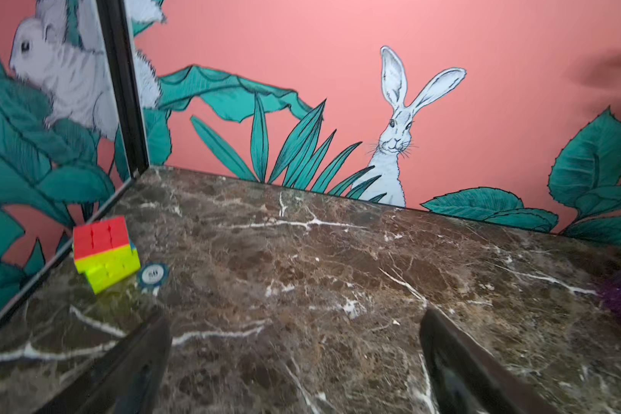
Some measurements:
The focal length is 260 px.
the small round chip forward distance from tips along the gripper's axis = 7.7 inches
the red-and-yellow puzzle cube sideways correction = left: 8.7 inches
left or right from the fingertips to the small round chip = left
